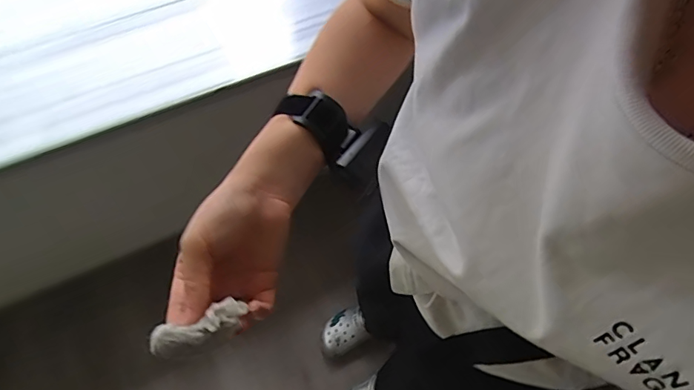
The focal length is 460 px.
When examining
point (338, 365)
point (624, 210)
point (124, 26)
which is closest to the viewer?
point (624, 210)

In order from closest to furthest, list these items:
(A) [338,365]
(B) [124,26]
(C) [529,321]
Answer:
(C) [529,321], (B) [124,26], (A) [338,365]

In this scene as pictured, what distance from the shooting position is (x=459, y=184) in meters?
0.28

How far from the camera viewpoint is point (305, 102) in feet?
1.25

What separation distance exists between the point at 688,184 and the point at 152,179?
931 millimetres

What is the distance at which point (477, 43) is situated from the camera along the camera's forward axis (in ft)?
0.78

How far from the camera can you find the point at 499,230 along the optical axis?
0.26 metres

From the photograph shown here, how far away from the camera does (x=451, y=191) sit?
28.2 centimetres

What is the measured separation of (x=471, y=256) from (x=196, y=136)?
0.78m

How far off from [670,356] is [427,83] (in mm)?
190

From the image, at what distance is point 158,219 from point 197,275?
0.78 meters

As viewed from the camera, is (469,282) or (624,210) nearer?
(624,210)

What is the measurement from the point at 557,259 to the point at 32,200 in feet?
2.91

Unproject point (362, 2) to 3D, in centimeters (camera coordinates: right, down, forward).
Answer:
(1.4, -17.1, 40.8)

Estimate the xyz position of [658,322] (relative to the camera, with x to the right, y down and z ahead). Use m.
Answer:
(0.141, 0.058, 0.208)

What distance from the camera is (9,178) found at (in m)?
0.82

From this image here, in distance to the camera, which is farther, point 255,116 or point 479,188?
point 255,116

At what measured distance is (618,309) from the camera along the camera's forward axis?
0.710 feet

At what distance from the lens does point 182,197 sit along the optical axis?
1.02 metres

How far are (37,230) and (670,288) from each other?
3.163ft

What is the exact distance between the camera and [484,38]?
0.767 feet

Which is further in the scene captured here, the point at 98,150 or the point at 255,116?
the point at 255,116

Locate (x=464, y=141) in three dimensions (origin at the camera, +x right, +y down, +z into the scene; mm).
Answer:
(70, -32, 271)
